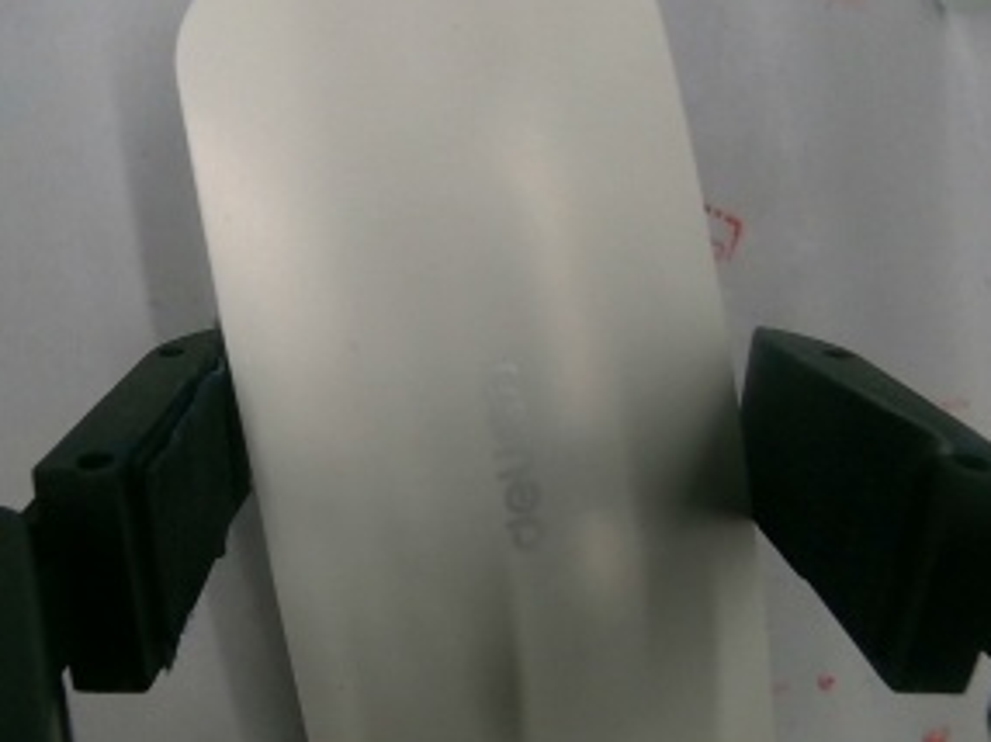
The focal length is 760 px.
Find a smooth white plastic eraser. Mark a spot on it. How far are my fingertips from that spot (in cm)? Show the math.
Where the fingertips would meet: pixel (491, 400), depth: about 11.2 cm
Smooth white plastic eraser: pixel (466, 282), depth: about 9.9 cm
Forward = object depth - fingertip depth = 9.9 - 11.2 = -1.3 cm
Right of the fingertips: about -0.4 cm
Down from the fingertips: about -1.6 cm
Straight-line distance = sqrt(forward^2 + right^2 + down^2) = sqrt((-1.3)^2 + (-0.4)^2 + (-1.6)^2) = 2.1 cm
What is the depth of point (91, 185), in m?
0.108
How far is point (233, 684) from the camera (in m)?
0.118
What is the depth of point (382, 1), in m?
0.096
